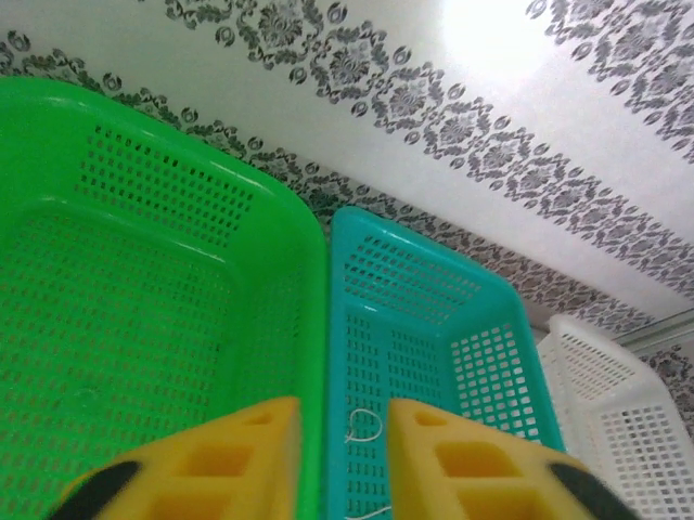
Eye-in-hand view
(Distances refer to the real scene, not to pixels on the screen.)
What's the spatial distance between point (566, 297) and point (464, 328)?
Approx. 25.4 centimetres.

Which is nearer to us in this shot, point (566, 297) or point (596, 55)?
Point (596, 55).

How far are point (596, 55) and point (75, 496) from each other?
Approx. 41.8 centimetres.

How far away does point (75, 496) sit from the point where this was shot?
Approx. 5.6 centimetres.

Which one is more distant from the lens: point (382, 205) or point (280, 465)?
Point (382, 205).

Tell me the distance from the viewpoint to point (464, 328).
Approx. 51.5 centimetres.

